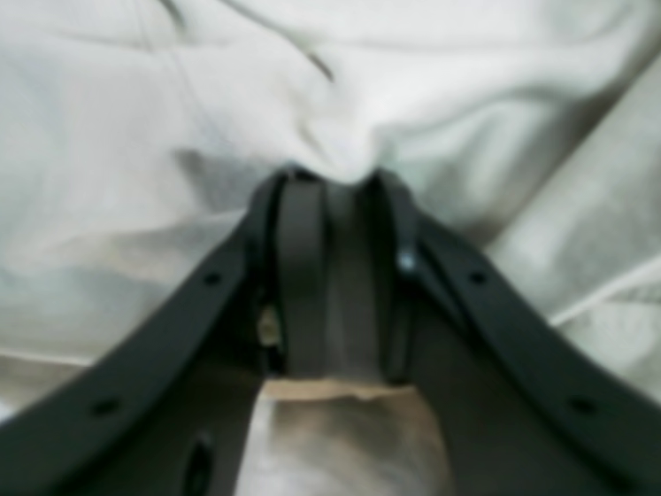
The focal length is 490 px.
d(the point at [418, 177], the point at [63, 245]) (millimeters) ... 91
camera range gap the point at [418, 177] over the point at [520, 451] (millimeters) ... 49
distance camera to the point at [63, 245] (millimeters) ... 126
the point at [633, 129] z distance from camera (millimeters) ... 97
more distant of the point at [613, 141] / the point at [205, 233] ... point at [205, 233]
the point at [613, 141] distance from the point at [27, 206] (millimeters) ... 139
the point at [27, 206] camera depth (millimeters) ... 126
